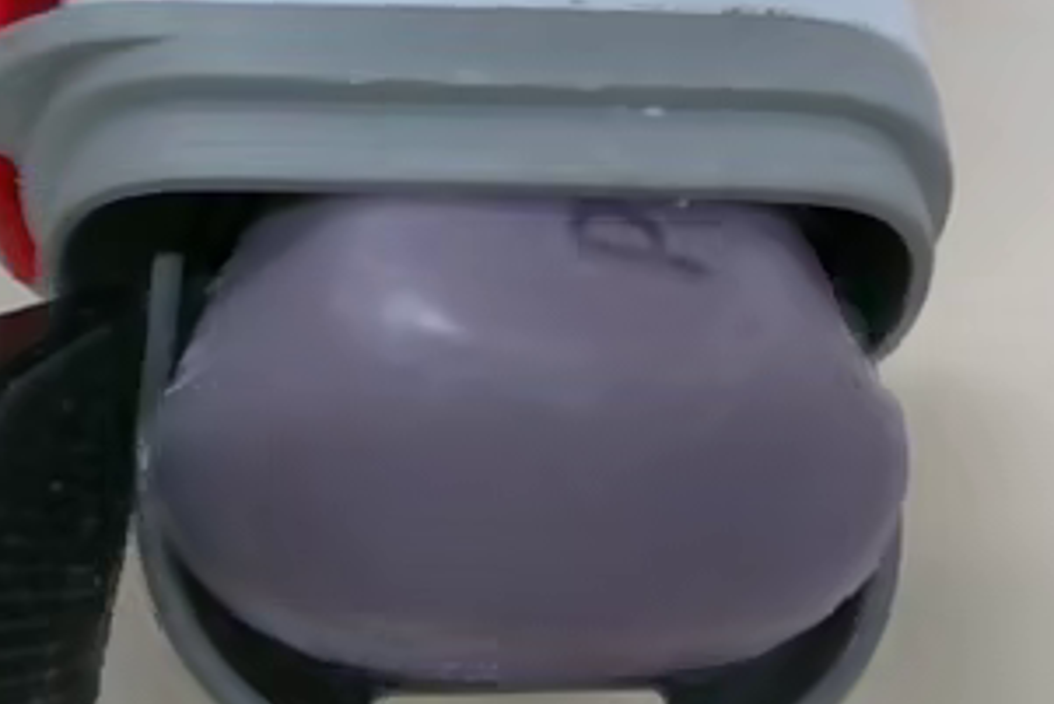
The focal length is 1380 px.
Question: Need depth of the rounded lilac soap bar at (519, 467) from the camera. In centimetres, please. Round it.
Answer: 8cm

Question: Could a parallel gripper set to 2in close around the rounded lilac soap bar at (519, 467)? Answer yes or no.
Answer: Yes

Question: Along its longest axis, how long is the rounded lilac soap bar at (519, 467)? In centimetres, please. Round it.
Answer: 5cm

